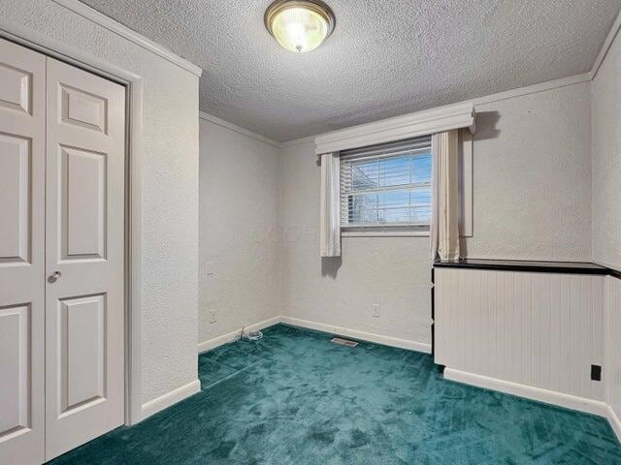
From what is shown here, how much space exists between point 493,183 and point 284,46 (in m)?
2.07

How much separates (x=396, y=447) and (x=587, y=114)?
2744 millimetres

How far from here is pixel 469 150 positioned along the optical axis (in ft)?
9.23

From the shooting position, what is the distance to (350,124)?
3.42 m

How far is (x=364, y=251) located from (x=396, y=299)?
61 centimetres

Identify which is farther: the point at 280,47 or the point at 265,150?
the point at 265,150

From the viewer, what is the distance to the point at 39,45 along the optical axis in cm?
152

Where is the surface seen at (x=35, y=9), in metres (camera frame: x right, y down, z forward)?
(-1.34, -1.09, 1.51)

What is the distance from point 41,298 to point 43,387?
45 cm

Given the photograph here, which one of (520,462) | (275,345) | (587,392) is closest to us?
(520,462)

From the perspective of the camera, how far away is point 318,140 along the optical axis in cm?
352

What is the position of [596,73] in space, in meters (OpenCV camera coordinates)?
(2.05, -1.14, 2.22)

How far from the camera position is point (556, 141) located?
2.48 m

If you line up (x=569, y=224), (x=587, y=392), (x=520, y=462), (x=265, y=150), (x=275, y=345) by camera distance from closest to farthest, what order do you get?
1. (x=520, y=462)
2. (x=587, y=392)
3. (x=569, y=224)
4. (x=275, y=345)
5. (x=265, y=150)

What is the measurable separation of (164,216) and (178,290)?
0.51m

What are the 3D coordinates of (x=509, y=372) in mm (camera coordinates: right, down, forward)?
(1449, 1019, 2256)

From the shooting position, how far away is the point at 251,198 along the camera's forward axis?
3.67m

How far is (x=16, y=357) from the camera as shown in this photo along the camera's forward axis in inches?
59.0

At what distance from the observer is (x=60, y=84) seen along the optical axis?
1625mm

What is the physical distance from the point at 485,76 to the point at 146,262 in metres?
2.79

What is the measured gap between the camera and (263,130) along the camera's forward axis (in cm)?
361

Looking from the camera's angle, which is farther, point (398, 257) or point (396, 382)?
point (398, 257)

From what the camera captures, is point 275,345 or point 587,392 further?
point 275,345
